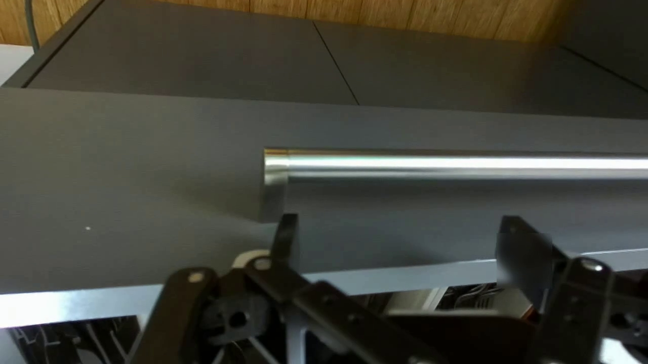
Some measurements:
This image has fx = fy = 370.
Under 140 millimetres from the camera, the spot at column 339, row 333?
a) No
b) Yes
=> b)
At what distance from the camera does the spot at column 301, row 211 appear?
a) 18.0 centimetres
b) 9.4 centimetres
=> a)
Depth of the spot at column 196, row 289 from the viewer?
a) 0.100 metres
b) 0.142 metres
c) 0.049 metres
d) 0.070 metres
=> a)
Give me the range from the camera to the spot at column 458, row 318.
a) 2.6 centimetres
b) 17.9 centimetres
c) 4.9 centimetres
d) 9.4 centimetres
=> d)
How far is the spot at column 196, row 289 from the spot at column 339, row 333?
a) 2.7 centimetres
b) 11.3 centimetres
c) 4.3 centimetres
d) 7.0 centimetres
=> c)
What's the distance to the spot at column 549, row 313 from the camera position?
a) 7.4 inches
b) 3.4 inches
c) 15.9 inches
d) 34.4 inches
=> b)
